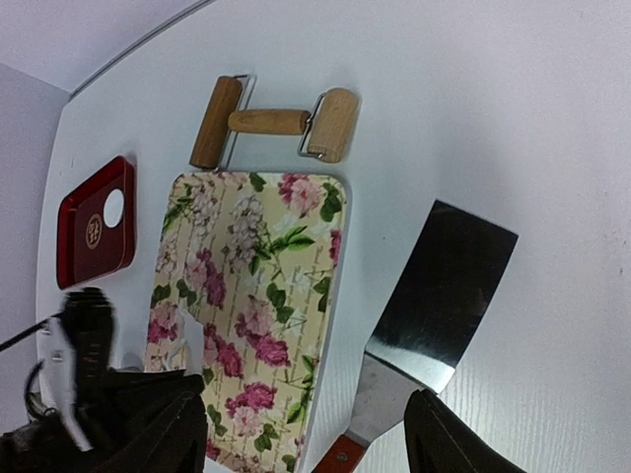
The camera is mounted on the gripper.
Prompt: Check whether the camera can see a floral board.
Response: yes

Prompt: The surface at (108, 326) or the surface at (377, 121): which one is nearer the camera? Reply in plain English.
Response: Between the surface at (108, 326) and the surface at (377, 121), the one closer to the camera is the surface at (108, 326).

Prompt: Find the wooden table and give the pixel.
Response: This photo doesn't show any wooden table.

Prompt: Any wooden rolling pin in view?
Response: yes

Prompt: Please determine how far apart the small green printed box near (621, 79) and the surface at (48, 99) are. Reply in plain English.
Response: There isn't a small green printed box in this view.

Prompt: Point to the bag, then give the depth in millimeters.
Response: I can't see the bag here.

